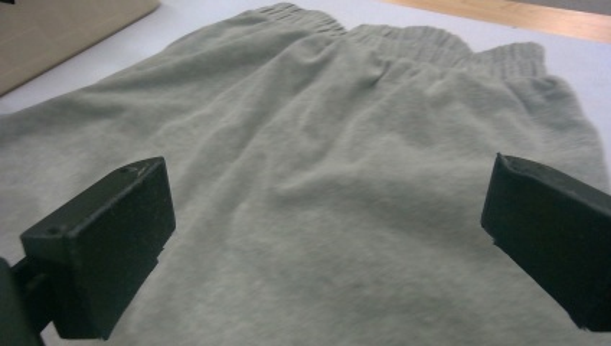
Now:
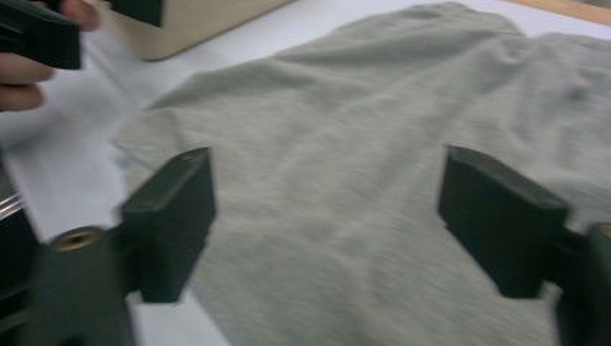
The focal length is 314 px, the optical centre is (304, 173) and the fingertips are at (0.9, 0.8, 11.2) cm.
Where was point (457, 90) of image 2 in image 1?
[257, 97]
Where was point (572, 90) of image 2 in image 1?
[362, 81]
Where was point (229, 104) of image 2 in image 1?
[37, 146]
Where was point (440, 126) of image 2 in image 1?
[242, 136]
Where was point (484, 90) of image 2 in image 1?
[294, 91]
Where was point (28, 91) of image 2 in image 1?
out of view
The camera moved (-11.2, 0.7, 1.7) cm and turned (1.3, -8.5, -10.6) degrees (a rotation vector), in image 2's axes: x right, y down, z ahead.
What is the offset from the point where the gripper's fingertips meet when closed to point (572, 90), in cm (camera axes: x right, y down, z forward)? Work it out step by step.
Match in image 1: (362, 81)
Lens distortion: small
With the camera's turn undone = (362, 81) rotated by (-1.3, 8.5, 10.6) degrees = (427, 102)
Disparity in x = 427 - 572 = -145 px
Pixels from centre = 427 - 304 = 123 px
Depth = (focal length · move right - pixels from centre · move ahead) / disparity = (314 · (-11.2) - 123 · 1.7) / (-145) = (-3516.8 - 209.1) / (-145) = -3725.9 / (-145) = 25.7 cm
Right of the camera ≈ 22.2 cm
Down from the camera ≈ -6.9 cm
From the fingertips = (right, down, depth) - fingertips = (22.2, -6.9, 25.7) - (0.9, 0.8, 11.2) = (21.3, -7.7, 14.5) cm
Is that point where the fingertips would close? no
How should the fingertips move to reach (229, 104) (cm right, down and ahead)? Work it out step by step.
Match in image 1: (37, 146)
Lens distortion: small
With the camera's turn undone = (37, 146) rotated by (-1.3, 8.5, 10.6) degrees = (117, 116)
Disparity in x = 117 - 229 = -112 px
Pixels from centre = 117 - 304 = -187 px
Depth = (focal length · move right - pixels from centre · move ahead) / disparity = (314 · (-11.2) - (-187) · 1.7) / (-112) = (-3516.8 - (-317.9)) / (-112) = -3198.9 / (-112) = 28.6 cm
Right of the camera = (x - centre x) · depth / focal length = (229 - 304) · 28.6 / 314 = -6.8 cm
Down from the camera = (y - centre y) · depth / focal length = (104 - 173) · 28.6 / 314 = -6.3 cm
From the fingertips = (right, down, depth) - fingertips = (-6.8, -6.3, 28.6) - (0.9, 0.8, 11.2) = (-7.7, -7.1, 17.4) cm
Is that point where the fingertips would close? no
